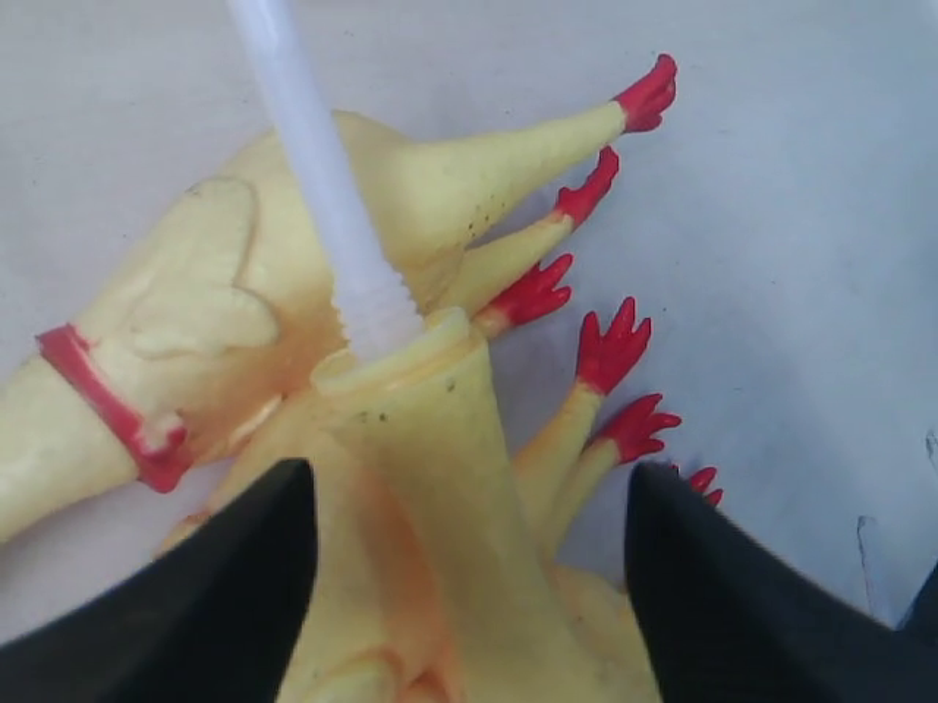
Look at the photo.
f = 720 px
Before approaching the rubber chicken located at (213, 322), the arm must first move 2.4 in to the left and 0.5 in up.
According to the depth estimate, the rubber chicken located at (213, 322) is 6.6 in from the camera.
